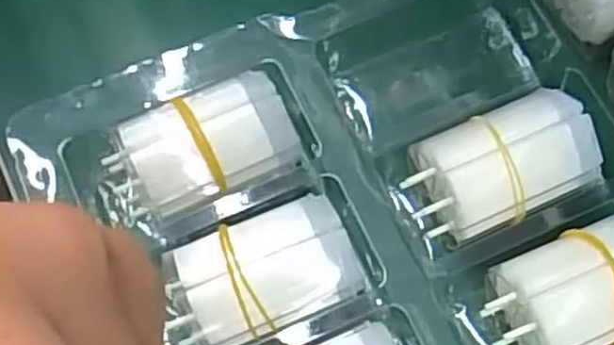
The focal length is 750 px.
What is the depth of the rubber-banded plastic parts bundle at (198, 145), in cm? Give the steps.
Endpoints: (130, 173), (287, 111)
Actual span ≈ 5.9 cm
Apparent span = √((287 - 130)² + (173 - 111)²) = 169 px
Depth = focal length × actual span / apparent span = 750 × 5.9 / 169 = 26.2 cm
